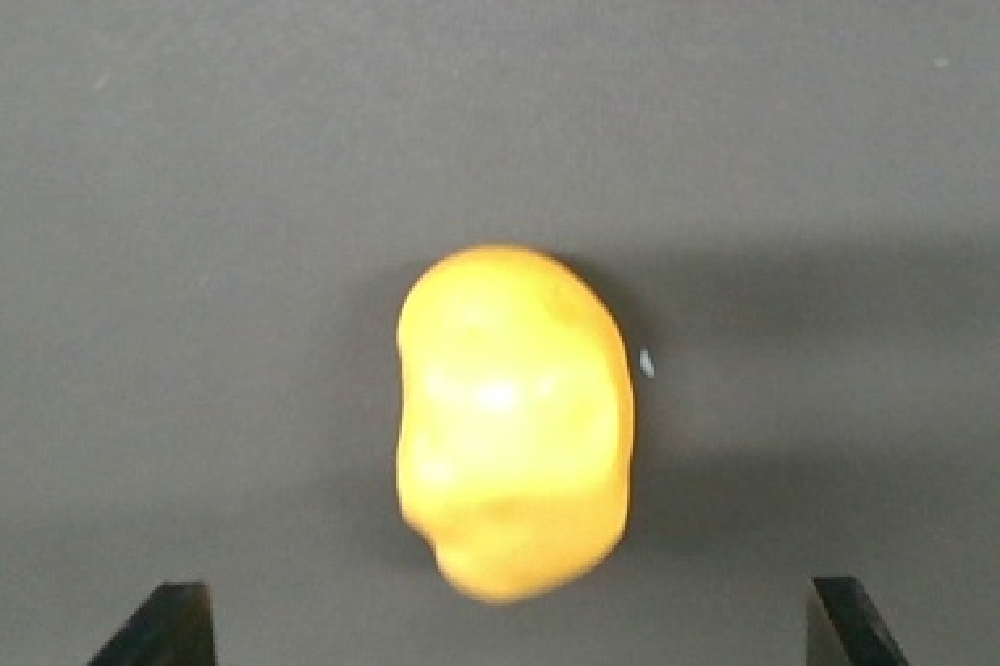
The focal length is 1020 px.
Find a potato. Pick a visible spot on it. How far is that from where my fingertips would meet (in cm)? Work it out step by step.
Where the fingertips would meet: at (513, 647), depth ≈ 16.4 cm
Potato: at (513, 457), depth ≈ 25.3 cm
Ahead = object depth − fingertip depth = 25.3 − 16.4 = 8.9 cm
Right of the fingertips ≈ -0.6 cm
Down from the fingertips ≈ -1.4 cm
Distance = √(ahead² + right² + down²) = √(8.9² + (-0.6)² + (-1.4)²) = 9.0 cm
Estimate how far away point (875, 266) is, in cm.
29.4
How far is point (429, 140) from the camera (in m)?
0.29
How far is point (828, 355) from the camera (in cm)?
29.8
